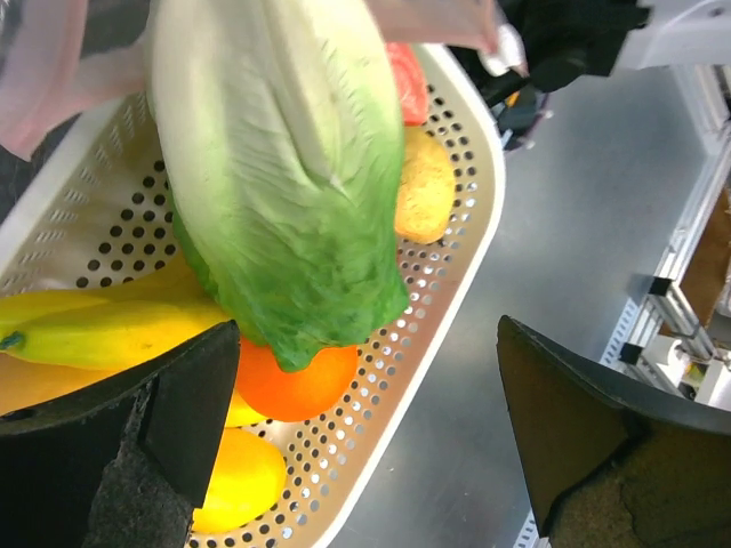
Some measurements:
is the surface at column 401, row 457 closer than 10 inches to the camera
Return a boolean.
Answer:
False
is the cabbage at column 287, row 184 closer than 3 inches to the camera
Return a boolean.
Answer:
False
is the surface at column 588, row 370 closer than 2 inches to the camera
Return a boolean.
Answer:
False
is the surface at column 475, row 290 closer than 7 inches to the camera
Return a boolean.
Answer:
False
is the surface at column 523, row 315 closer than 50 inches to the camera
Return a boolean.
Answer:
True
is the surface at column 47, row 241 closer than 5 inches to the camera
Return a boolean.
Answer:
False
